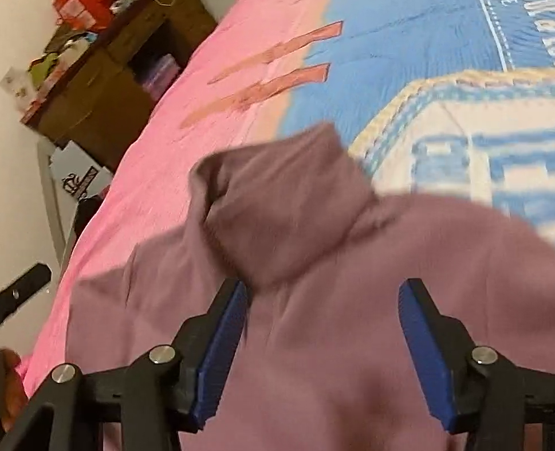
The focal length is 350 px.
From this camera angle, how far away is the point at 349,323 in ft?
0.674

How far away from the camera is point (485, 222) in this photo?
0.588 ft

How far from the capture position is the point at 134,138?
4.910 ft

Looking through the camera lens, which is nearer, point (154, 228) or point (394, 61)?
point (394, 61)

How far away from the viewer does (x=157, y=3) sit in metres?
1.519

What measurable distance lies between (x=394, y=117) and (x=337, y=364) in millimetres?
224

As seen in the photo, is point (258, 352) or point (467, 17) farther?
point (467, 17)

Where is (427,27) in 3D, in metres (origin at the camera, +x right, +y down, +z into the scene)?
(0.176, -0.236, 0.345)

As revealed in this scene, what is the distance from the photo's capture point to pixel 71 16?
4.760 feet

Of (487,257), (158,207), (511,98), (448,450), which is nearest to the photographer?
(448,450)

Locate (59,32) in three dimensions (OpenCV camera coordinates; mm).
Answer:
(-1197, -969, 1393)

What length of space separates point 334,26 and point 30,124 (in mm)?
1708

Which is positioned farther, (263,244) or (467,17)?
(467,17)

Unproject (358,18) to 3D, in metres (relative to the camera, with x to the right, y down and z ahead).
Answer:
(0.113, -0.305, 0.444)

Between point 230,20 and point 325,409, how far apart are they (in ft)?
2.835

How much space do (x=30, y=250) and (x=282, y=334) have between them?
1775mm

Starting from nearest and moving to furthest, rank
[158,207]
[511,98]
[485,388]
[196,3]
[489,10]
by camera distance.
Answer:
[485,388] < [511,98] < [489,10] < [158,207] < [196,3]

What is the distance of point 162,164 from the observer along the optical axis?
513 millimetres

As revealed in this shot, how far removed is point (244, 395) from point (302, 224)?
4.97 inches

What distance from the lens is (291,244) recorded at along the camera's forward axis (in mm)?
240

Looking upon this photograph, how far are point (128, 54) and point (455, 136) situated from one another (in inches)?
64.84

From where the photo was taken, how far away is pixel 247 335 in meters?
0.254

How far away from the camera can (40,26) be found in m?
1.414
